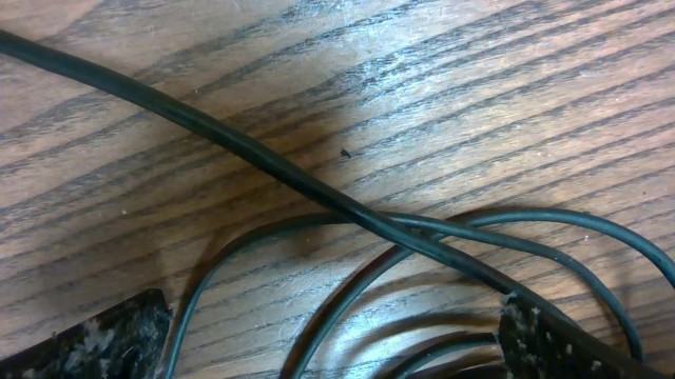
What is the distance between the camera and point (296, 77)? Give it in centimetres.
8.9 centimetres
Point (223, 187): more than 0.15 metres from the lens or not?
no
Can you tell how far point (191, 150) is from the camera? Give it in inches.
3.6 inches
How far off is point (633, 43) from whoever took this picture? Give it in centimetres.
9.7 centimetres
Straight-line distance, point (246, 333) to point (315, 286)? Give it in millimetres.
26 millimetres
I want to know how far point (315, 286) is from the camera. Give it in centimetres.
10.3 centimetres
